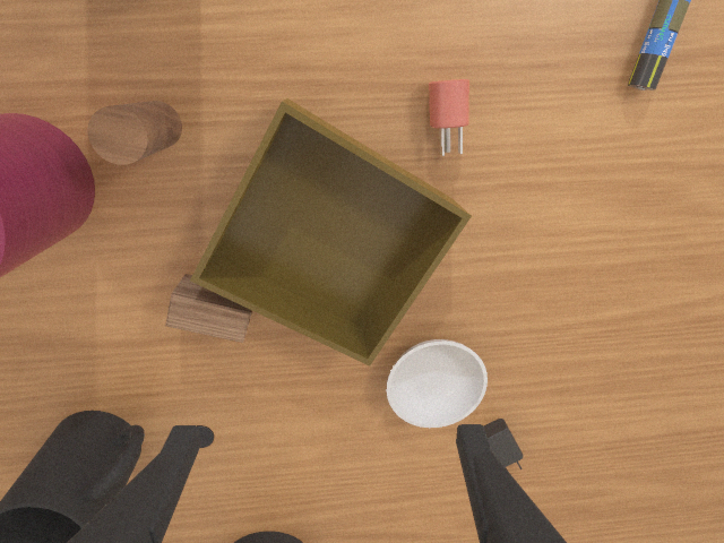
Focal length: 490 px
> Estimate the true distance between the bowl located at <437, 384> and the battery located at <657, 43>.
29.8 cm
> Looking at this photo, what's the depth of the block located at <206, 312>?
33.9 cm
> So which is further, the bowl located at <437, 384> or the charger located at <449, 110>?
The bowl
> What's the z-distance of the mug located at <70, 477> from the camera?
34.3 cm
